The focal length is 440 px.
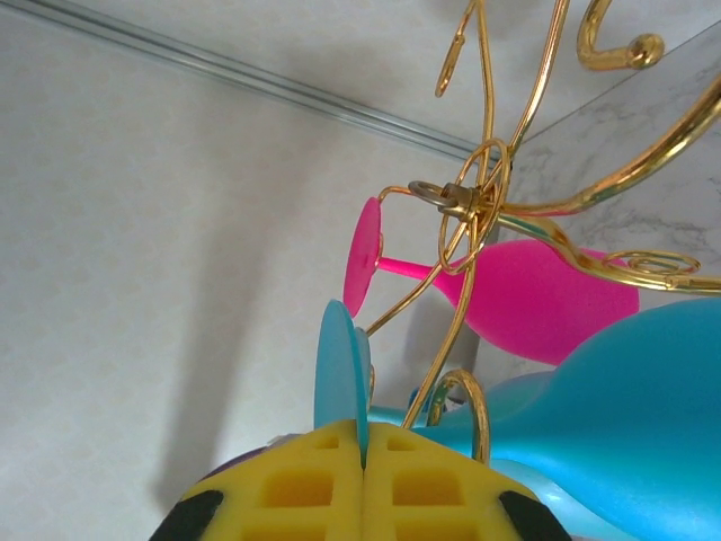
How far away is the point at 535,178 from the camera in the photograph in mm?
752

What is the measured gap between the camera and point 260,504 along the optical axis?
0.209 feet

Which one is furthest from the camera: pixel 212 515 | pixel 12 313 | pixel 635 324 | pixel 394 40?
pixel 12 313

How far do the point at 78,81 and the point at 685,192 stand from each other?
2.914 ft

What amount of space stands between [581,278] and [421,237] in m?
0.610

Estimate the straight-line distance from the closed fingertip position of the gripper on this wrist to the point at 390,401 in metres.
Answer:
0.764

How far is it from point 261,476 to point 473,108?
785 mm

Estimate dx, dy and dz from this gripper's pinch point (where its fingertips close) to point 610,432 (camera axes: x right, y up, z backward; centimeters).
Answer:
(6.5, -0.5, -2.1)

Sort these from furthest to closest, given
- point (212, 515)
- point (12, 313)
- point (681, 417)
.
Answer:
point (12, 313), point (681, 417), point (212, 515)

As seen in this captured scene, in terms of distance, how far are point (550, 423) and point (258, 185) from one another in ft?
2.439

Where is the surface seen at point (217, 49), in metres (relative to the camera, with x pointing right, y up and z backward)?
(-0.243, 0.384, -0.751)

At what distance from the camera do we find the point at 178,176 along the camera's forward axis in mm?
762

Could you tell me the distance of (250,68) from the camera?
781mm

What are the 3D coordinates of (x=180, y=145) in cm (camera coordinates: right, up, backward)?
(-31.2, 22.3, -76.7)

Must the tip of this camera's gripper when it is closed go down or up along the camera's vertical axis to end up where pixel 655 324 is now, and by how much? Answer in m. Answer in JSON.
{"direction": "up", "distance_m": 0.022}

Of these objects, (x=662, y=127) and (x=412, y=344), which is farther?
(x=412, y=344)

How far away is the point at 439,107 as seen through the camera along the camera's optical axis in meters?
0.778

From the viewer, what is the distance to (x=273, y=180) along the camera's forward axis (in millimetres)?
805

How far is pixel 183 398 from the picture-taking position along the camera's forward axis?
73.3cm

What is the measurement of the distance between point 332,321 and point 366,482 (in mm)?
65

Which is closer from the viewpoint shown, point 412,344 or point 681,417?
point 681,417

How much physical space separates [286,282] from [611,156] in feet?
1.769

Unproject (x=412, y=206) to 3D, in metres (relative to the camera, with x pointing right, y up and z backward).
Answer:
(0.103, 0.133, -0.873)

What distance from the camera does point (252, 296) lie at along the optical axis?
2.553 feet

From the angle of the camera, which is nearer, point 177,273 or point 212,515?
point 212,515

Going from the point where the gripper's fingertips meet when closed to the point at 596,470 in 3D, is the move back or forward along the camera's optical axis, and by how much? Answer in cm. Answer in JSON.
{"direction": "forward", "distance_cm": 2.2}

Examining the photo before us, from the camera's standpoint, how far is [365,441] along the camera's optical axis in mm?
79
